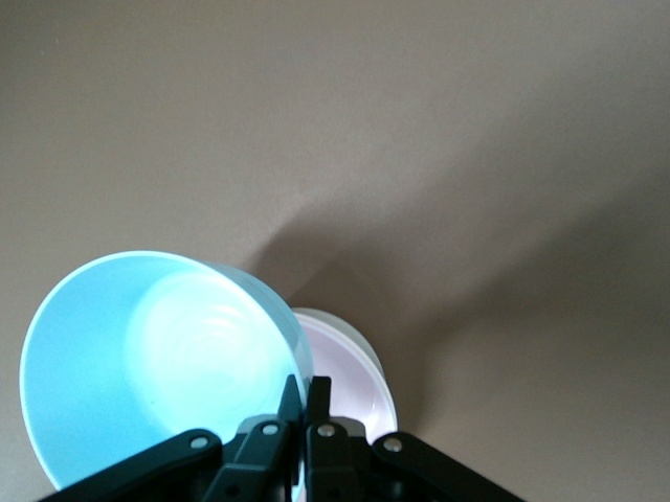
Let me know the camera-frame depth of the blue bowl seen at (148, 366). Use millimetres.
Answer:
196 millimeters
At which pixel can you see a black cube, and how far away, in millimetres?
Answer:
Can't see any black cube
